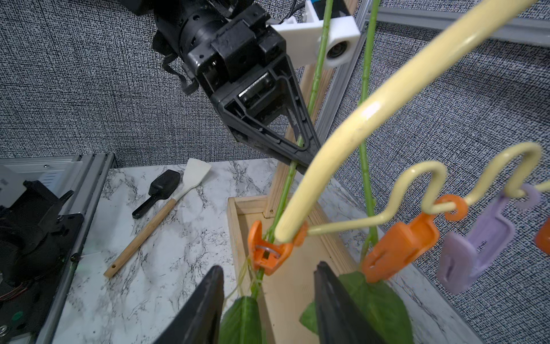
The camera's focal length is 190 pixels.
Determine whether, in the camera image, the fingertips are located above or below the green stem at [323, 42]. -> In the camera image, the fingertips are below the green stem at [323, 42].
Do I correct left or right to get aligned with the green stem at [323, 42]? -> From the hand's current position, the green stem at [323, 42] is to the right.
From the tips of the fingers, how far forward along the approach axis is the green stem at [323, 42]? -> Looking down the gripper's axis, the fingertips are behind the green stem at [323, 42] by 12.3 centimeters.
